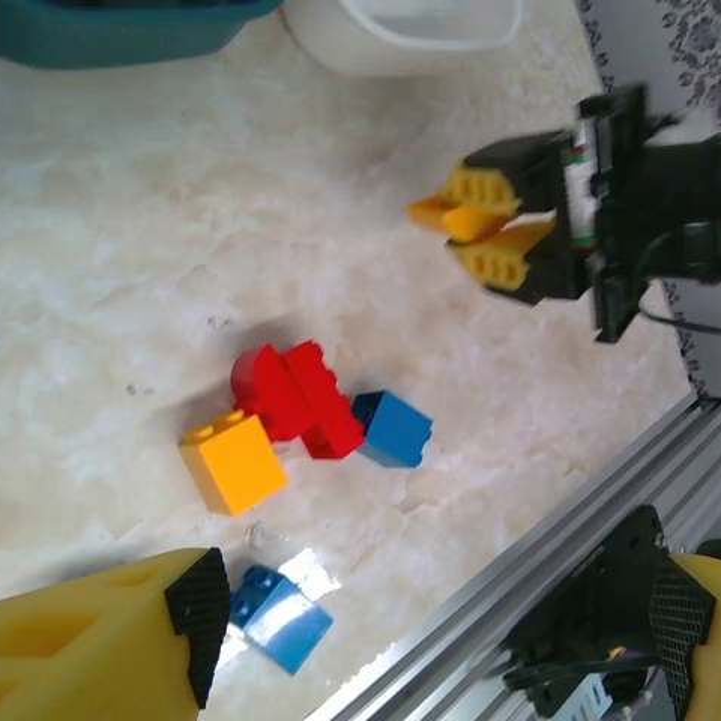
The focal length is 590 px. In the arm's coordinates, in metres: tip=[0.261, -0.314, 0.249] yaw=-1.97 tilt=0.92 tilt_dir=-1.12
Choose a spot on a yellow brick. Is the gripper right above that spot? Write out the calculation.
Yellow brick: at (230, 458)
Spot straight below the gripper: (107, 511)
Gap right in the image ≈ 0.043 m
Gap up in the image ≈ 0.025 m
Image right, in the arm's axes = (cos(yaw), sin(yaw)) = (cos(-1.97), sin(-1.97)) = (-0.389, -0.921)
Image up, in the arm's axes = (-sin(yaw), cos(yaw)) = (0.921, -0.389)
Move = gap right · image right + gap up · image up = 0.043 · (-0.389, -0.921) + 0.025 · (0.921, -0.389) = (0.006, -0.049) m
Goal = tip + move = (0.261, -0.314) + (0.006, -0.049) = (0.267, -0.363) m
Distance to move = √(0.006² + (-0.049)²) = 0.049 m
Lined up (within 0.02 m)? 0.049 ≥ 0.02, so no
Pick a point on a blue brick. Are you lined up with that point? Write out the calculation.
Blue brick: at (397, 428)
Spot straight below the gripper: (107, 511)
Gap right in the image ≈ 0.137 m
Gap up in the image ≈ 0.044 m
Image right, in the arm's axes = (cos(yaw), sin(yaw)) = (cos(-1.97), sin(-1.97)) = (-0.389, -0.921)
Image up, in the arm's axes = (-sin(yaw), cos(yaw)) = (0.921, -0.389)
Move = gap right · image right + gap up · image up = 0.137 · (-0.389, -0.921) + 0.044 · (0.921, -0.389) = (-0.013, -0.143) m
Goal = tip + move = (0.261, -0.314) + (-0.013, -0.143) = (0.248, -0.457) m
Distance to move = √((-0.013)² + (-0.143)²) = 0.144 m
Lined up (within 0.02 m)? 0.144 ≥ 0.02, so no
